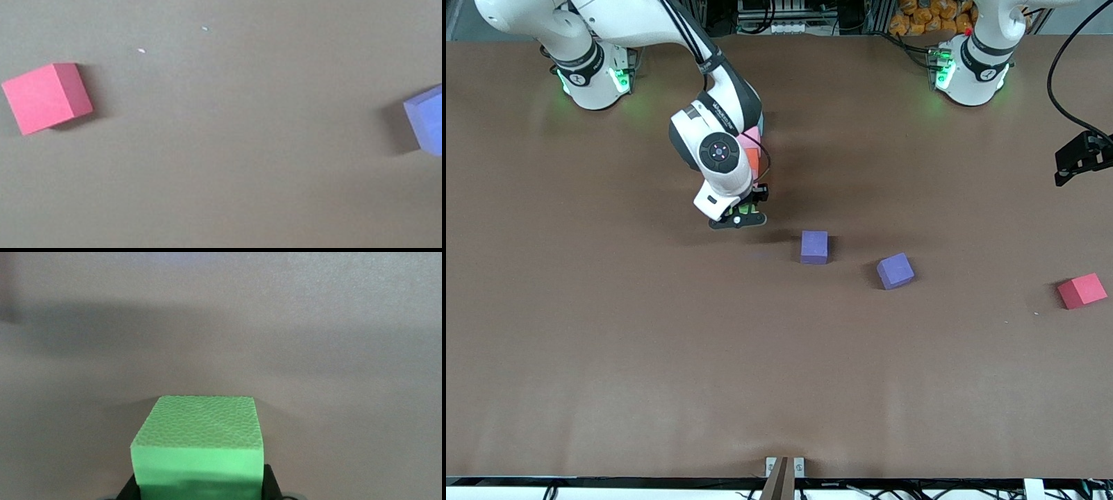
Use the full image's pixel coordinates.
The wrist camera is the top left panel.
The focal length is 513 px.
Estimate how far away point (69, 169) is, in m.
0.602
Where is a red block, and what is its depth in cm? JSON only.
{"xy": [46, 97], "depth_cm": 53.1}
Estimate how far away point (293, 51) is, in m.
0.586
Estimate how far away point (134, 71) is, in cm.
58.7
